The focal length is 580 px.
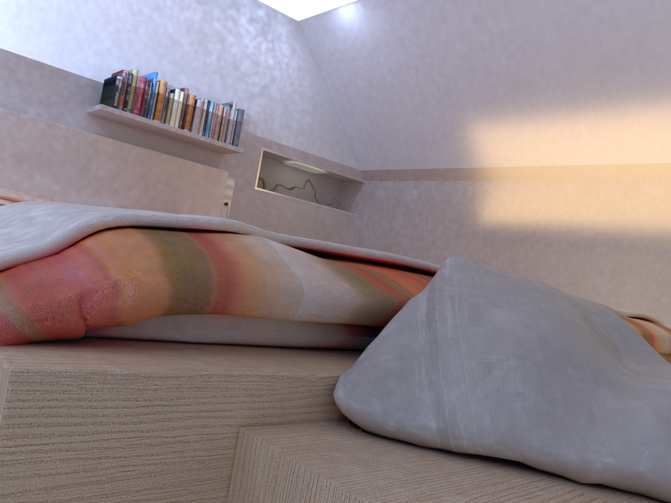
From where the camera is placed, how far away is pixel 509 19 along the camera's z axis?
3113 millimetres

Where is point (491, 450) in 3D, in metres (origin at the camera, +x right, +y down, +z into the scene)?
(0.16, 0.20, 0.58)

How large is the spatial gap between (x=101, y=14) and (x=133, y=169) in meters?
0.89

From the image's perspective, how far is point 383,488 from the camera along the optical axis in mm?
474

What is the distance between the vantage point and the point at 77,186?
3234 millimetres

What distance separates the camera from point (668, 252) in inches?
118

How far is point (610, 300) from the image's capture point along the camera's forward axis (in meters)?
3.17

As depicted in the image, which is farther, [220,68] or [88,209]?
[220,68]

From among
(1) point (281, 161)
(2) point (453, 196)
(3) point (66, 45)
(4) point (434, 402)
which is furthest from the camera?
(1) point (281, 161)

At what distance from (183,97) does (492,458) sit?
129 inches

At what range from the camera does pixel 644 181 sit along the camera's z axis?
313 centimetres

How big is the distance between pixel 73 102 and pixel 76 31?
0.39 meters

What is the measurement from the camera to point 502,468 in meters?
0.59

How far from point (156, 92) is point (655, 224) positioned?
285cm

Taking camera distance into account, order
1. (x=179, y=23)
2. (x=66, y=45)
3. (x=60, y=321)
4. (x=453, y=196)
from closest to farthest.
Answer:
(x=60, y=321) → (x=66, y=45) → (x=179, y=23) → (x=453, y=196)

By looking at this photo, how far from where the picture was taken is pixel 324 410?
0.64m

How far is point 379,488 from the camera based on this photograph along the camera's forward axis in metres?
0.47

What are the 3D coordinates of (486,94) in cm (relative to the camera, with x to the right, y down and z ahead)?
(91, -94, 349)

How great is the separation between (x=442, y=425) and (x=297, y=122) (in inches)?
153

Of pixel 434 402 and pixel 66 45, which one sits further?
pixel 66 45

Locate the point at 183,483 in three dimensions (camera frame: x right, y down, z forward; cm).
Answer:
(-14, 22, 54)

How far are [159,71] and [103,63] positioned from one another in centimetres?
34

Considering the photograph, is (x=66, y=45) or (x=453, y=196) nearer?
(x=66, y=45)
